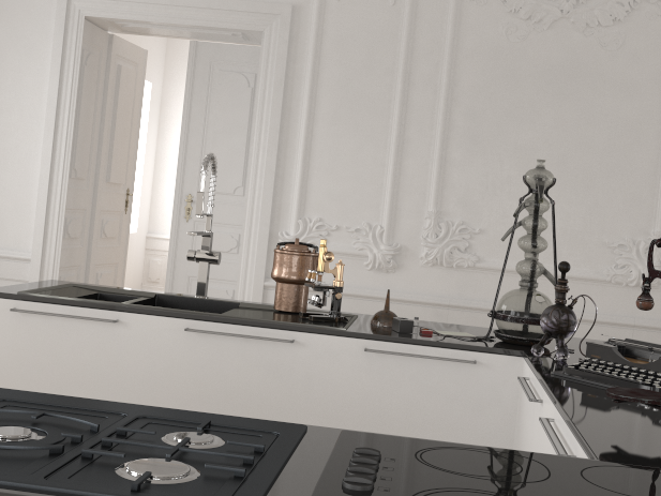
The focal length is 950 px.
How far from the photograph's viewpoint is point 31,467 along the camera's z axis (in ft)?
4.28

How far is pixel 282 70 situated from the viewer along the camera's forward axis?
610cm

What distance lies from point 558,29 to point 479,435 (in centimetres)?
357

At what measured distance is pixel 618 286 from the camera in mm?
5933

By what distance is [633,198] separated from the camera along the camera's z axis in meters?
5.92

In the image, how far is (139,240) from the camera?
37.4 feet

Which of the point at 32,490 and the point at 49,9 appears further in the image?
the point at 49,9

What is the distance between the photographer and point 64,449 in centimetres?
141

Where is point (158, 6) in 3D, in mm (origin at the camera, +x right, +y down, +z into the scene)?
(-1131, -1583, 6211)

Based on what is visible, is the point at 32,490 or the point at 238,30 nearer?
the point at 32,490

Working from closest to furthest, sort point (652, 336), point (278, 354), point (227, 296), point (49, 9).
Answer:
point (278, 354) < point (652, 336) < point (49, 9) < point (227, 296)

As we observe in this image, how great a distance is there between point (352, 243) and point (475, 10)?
169cm

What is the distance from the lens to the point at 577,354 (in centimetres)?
319

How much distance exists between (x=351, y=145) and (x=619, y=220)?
1768 mm

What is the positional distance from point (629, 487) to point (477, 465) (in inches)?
9.4

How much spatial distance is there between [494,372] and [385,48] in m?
3.39

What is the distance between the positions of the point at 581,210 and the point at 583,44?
41.5 inches

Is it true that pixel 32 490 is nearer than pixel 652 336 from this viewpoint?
Yes

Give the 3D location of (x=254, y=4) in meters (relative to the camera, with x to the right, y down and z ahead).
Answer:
(-0.49, -1.58, 6.11)

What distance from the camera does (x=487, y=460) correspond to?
1574 mm

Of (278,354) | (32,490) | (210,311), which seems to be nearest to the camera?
(32,490)

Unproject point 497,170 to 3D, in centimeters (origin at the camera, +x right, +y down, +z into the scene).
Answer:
(107, -49, 601)

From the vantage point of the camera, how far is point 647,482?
5.00 ft
